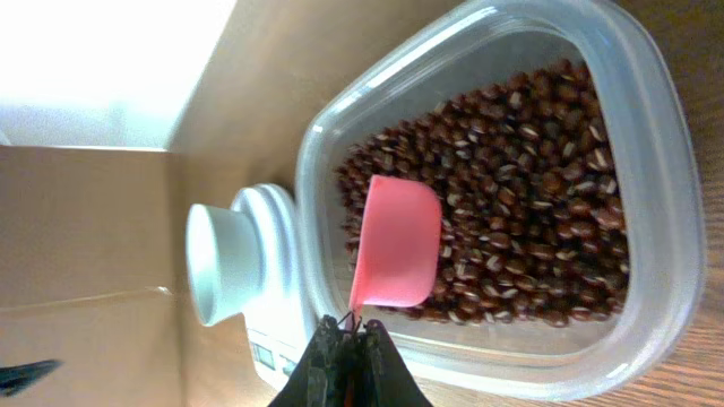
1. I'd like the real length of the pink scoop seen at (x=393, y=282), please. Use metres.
about 0.039 m
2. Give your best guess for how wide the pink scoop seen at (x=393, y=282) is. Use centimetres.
about 2.4 cm
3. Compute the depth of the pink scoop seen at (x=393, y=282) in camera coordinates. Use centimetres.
about 10.9 cm
